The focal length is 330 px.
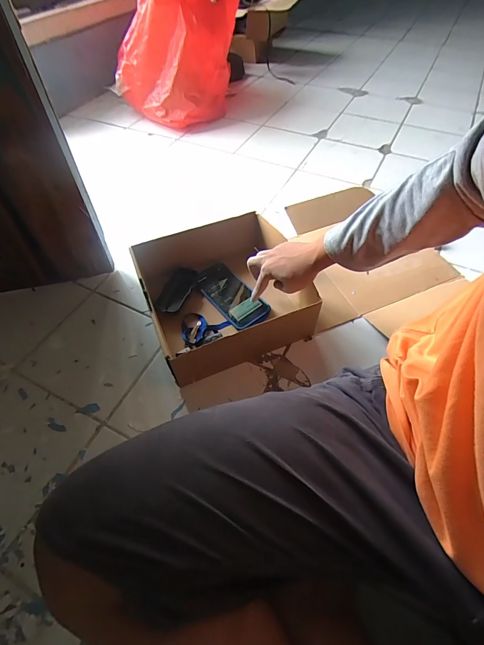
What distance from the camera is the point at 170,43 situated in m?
0.979

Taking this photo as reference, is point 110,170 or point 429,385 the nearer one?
point 429,385

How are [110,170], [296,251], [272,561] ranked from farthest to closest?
[110,170] > [296,251] > [272,561]

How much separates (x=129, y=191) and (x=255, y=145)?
1.654 ft

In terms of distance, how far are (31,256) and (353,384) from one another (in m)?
0.607

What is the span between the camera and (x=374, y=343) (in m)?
0.584

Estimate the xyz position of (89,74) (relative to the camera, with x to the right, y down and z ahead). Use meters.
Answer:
(-0.516, -0.837, 1.118)

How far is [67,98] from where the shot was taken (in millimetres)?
1175

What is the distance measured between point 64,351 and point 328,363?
46.8 centimetres

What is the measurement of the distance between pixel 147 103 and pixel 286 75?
69.8cm

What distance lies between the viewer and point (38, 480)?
1.561 feet

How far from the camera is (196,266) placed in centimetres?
67.1

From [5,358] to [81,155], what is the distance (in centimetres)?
88.6

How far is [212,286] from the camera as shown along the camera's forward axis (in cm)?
66.0

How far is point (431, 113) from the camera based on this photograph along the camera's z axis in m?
1.147

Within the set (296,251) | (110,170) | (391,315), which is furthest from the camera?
(110,170)

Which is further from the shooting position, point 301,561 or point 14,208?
point 14,208

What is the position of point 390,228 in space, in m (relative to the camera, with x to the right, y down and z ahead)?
(0.183, -0.116, 0.408)

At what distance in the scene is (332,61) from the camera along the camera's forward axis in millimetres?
1516

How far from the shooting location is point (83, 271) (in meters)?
0.671

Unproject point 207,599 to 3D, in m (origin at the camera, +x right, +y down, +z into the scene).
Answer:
(-0.027, 0.216, 0.258)

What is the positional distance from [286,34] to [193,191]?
111.7 centimetres

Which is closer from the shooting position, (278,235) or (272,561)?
(272,561)
